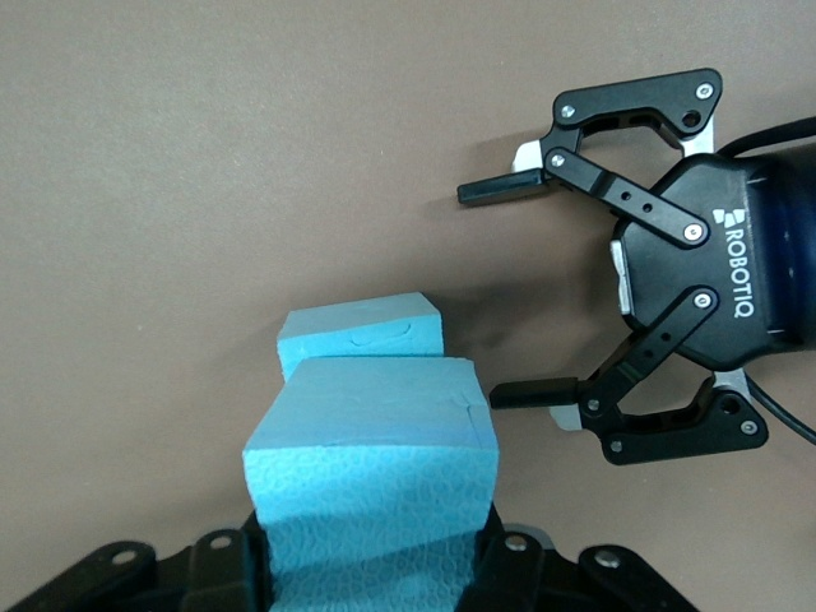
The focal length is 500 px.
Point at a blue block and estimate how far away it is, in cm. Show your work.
Pixel: (395, 325)
Endpoints: (278, 347), (440, 321)
Span in pixels = sqrt((440 - 278)**2 + (347 - 321)**2) = 164 px
Actual span ~ 5.9 cm
Distance = focal length * actual span / span in pixels = 500 * 5.9 / 164 = 18.0 cm
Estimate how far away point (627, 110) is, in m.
0.182
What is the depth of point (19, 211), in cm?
20.9
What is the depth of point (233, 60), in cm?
21.0
